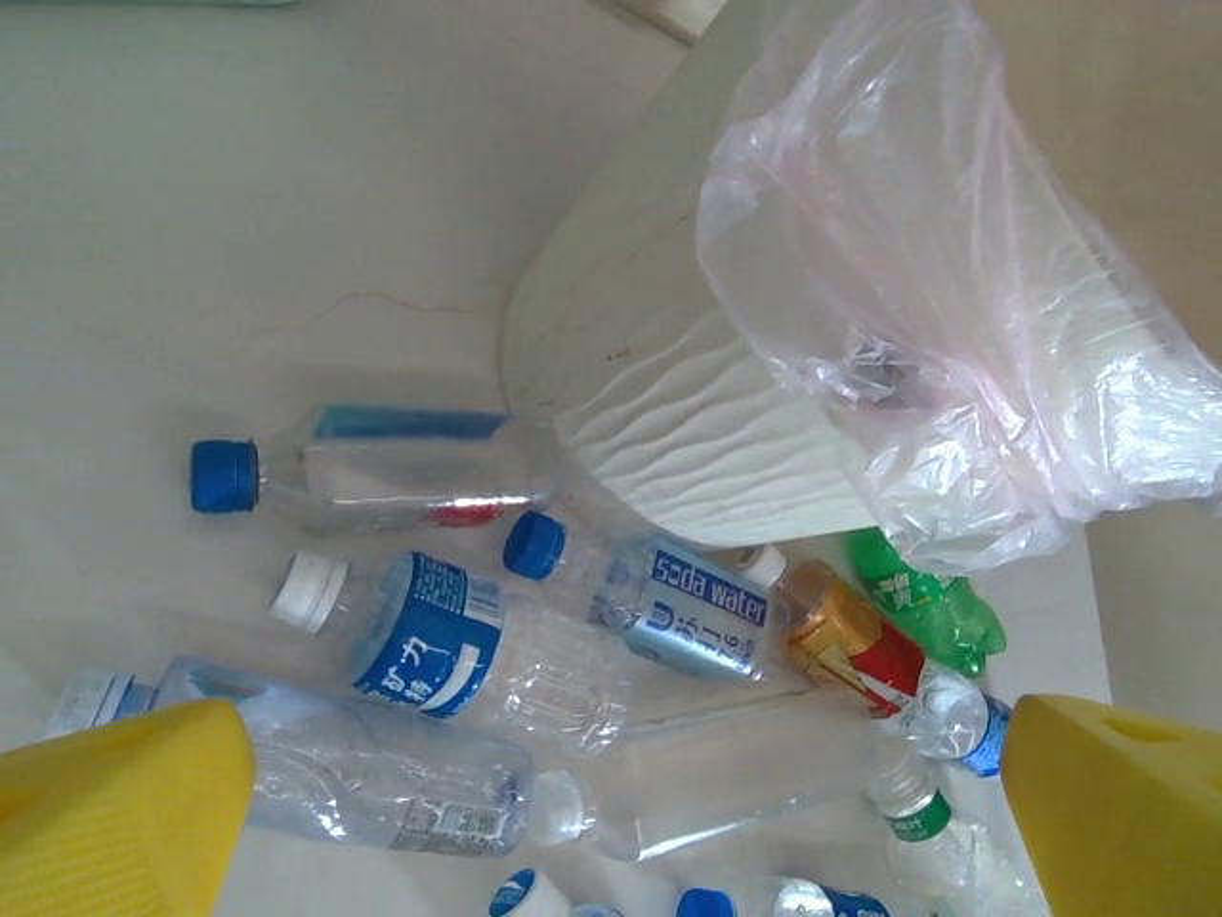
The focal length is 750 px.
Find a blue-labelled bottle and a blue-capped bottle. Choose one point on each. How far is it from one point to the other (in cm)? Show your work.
Blue-labelled bottle: at (684, 612), depth ≈ 37.9 cm
Blue-capped bottle: at (354, 467), depth ≈ 31.8 cm
Difference in the image plane ≈ 16.3 cm
Depth difference = 37.9 − 31.8 = 6.1 cm
Distance = √(difference in the image plane² + depth difference²) = √(16.3² + 6.1²) = 17.4 cm
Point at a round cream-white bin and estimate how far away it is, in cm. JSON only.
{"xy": [621, 344], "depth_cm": 31.6}
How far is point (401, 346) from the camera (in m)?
0.398
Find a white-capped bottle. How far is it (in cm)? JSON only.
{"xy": [350, 768], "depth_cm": 28.6}
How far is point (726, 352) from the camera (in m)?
0.269
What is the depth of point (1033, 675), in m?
0.616
